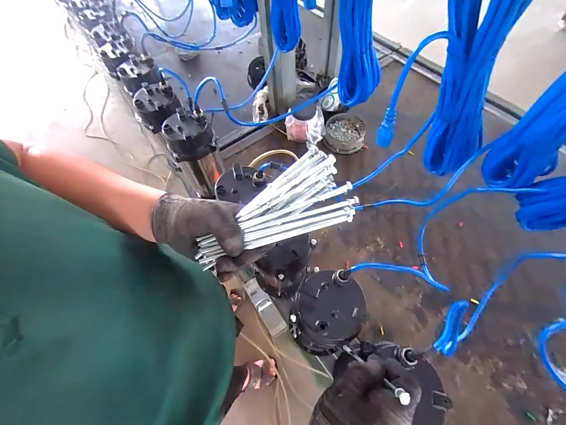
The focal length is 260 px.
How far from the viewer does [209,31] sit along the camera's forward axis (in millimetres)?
1345

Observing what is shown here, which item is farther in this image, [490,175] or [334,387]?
[490,175]

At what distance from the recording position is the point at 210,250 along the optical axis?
1.031ft

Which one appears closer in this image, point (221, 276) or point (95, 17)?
point (221, 276)

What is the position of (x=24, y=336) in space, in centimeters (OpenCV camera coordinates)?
(-18.1, 8.7, 18.1)

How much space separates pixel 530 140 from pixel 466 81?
11.5 centimetres

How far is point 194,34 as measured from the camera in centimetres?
136.3

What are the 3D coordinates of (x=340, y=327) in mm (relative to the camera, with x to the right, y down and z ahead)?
(90, 178, 402)

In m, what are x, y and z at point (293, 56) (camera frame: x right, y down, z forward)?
(0.040, -0.574, 0.953)

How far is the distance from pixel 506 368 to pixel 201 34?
5.739 feet

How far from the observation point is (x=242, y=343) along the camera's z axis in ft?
4.235

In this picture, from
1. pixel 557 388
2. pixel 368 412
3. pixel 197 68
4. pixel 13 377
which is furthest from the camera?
pixel 197 68

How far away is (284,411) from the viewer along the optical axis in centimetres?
118.3

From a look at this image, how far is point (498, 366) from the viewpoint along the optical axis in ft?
1.893

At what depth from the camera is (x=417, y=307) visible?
0.652 meters

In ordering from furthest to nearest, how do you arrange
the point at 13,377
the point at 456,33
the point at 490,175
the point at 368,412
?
the point at 490,175 > the point at 456,33 > the point at 368,412 > the point at 13,377

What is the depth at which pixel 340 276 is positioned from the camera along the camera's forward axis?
1.390 feet

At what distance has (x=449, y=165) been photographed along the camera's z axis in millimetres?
480

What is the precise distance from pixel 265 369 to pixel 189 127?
44.39 inches

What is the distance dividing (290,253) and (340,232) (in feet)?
1.068

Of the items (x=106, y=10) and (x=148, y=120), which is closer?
(x=148, y=120)

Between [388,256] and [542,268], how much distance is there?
34.9cm

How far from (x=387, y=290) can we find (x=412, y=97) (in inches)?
26.58
